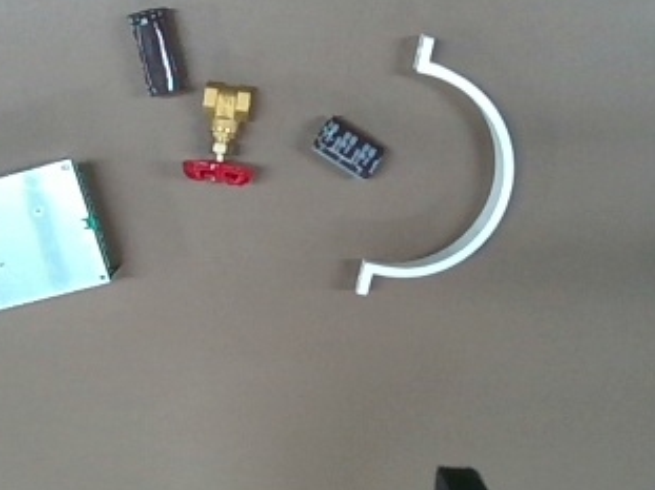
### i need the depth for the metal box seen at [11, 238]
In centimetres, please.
59.7

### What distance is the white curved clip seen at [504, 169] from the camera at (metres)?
0.612

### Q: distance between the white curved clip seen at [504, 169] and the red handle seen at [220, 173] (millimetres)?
208

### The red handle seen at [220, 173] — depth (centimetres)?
59.1

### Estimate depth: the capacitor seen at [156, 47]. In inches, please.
22.5

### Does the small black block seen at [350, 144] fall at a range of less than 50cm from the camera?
No

